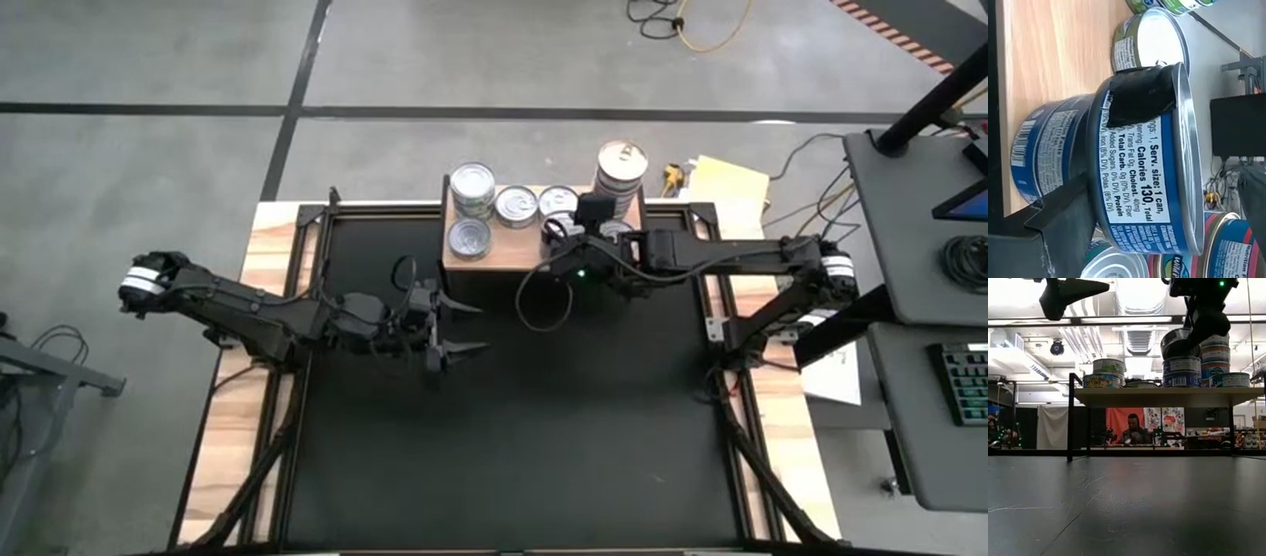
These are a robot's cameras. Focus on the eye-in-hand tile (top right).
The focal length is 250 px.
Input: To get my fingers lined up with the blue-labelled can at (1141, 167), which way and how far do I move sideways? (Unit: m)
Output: left: 0.014
